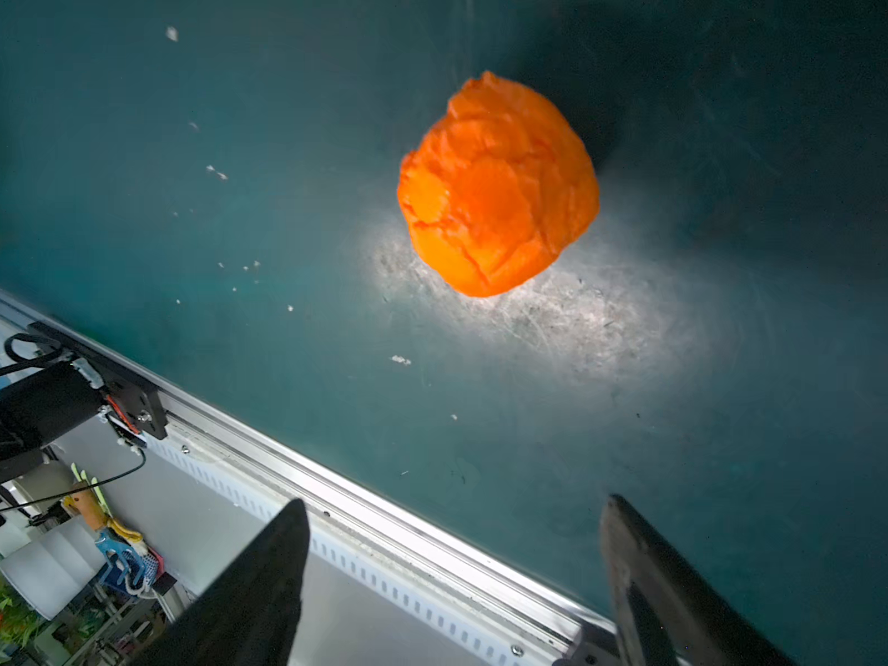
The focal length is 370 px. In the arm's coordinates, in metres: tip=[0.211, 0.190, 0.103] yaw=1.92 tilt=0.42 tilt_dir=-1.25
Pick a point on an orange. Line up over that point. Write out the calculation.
Orange: pixel (499, 181)
Where the gripper would land: (532, 344)
Offset right in the picture: about -0.004 m
Offset up in the picture: about 0.074 m
Picture right, in the arm's axes = (cos(yaw), sin(yaw)) = (cos(1.92), sin(1.92)) = (-0.342, 0.940)
Picture up, in the arm's axes = (-sin(yaw), cos(yaw)) = (-0.940, -0.342)
Move = offset right * picture right + offset up * picture up = -0.004 * (-0.342, 0.940) + 0.074 * (-0.940, -0.342) = (-0.068, -0.029) m
New position = tip + move = (0.211, 0.190) + (-0.068, -0.029) = (0.143, 0.161) m
Distance to move = sqrt((-0.068)^2 + (-0.029)^2) = 0.074 m
Lined up already (within 0.02 m)? 0.074 >= 0.02, so no
